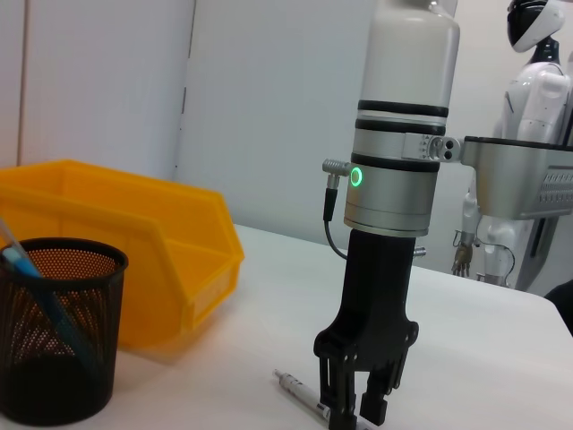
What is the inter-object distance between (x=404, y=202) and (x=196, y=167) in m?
0.662

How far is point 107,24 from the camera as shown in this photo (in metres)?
0.670

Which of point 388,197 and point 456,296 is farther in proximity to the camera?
point 456,296

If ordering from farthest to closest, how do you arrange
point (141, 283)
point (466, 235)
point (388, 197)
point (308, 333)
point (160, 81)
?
point (466, 235)
point (160, 81)
point (308, 333)
point (141, 283)
point (388, 197)

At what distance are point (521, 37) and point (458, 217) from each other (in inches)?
35.22

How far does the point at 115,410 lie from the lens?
0.384 metres

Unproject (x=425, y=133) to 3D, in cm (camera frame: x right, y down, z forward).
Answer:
(8.3, -4.8, 31.3)

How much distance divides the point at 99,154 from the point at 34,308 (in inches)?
16.39

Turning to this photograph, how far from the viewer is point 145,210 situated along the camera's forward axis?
57.0cm

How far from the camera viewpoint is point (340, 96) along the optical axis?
850 millimetres

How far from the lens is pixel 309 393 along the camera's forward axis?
1.397ft

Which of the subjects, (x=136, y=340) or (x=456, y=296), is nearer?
(x=136, y=340)

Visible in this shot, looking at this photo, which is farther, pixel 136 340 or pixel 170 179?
pixel 170 179

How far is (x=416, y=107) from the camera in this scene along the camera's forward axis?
1.014 feet

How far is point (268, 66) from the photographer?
0.874m

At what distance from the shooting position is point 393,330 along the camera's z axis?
1.156 feet

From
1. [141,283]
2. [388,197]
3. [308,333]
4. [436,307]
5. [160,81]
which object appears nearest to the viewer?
[388,197]

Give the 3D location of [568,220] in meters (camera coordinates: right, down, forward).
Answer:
(1.005, 0.013, 1.925)

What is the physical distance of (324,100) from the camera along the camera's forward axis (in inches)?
33.82

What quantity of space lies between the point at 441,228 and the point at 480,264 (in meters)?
0.703

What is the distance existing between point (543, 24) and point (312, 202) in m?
1.501

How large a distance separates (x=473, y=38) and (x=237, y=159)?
1903mm

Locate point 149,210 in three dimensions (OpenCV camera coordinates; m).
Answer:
(-0.137, -0.006, 0.568)
